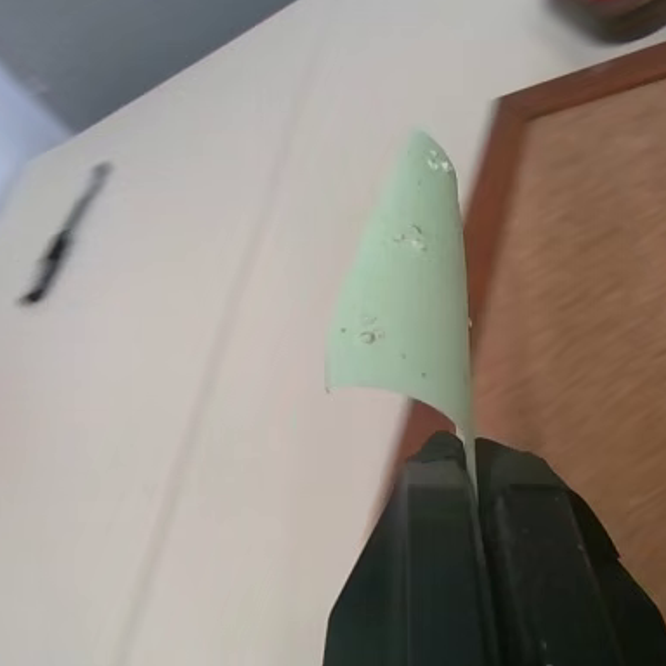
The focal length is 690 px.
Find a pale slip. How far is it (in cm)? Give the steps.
Location: (403, 280)
Endpoints: (336, 308), (468, 303)
Apparent size = √((468 - 336)² + (308 - 303)²) = 132 px
True size ≈ 2.2 cm
Distance from the camera = focal length × true size / apparent size = 690 × 2.2 / 132 = 11.5 cm
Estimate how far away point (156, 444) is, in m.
0.28
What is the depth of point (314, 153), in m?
0.34
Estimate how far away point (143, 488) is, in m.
0.27
